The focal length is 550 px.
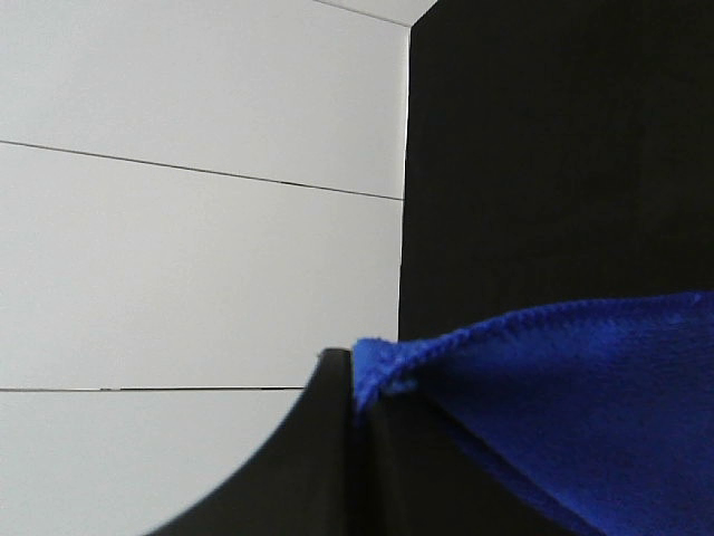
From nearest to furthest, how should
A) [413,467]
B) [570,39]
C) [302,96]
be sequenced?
[413,467]
[570,39]
[302,96]

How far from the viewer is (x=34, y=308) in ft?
2.950

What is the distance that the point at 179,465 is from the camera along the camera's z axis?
948 mm

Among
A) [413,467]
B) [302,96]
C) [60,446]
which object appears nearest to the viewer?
[413,467]

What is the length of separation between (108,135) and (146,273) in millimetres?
249

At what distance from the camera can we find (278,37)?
3.560 ft

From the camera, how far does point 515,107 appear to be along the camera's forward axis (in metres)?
0.807

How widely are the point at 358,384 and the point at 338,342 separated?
988 millimetres

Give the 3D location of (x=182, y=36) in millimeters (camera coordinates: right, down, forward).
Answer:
(-319, -383, 1025)

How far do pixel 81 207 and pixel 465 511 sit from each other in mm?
1006

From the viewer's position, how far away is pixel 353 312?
108.5cm

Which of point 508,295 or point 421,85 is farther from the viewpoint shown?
point 421,85

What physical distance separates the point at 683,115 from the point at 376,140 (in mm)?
651

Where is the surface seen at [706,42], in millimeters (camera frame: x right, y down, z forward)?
(338, -192, 533)

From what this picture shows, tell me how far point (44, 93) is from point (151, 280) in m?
0.362

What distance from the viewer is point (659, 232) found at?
572 millimetres

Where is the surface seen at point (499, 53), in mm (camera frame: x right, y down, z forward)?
(223, -294, 855)

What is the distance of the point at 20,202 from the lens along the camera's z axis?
35.82 inches

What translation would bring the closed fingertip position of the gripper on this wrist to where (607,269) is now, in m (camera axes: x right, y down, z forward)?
(0.290, -0.002, 0.515)

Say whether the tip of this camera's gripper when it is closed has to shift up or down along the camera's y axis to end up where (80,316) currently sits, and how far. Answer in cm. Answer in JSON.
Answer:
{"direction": "down", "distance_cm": 9.0}

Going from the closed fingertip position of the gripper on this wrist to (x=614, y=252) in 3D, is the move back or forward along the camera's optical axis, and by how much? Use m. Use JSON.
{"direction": "forward", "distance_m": 0.506}

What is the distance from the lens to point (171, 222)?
3.253 ft

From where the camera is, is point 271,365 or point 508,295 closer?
point 508,295

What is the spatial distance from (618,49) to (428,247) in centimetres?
47.2

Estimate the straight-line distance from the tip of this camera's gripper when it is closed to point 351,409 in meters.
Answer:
0.024

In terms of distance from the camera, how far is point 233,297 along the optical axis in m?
1.015

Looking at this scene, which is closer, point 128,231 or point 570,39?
point 570,39
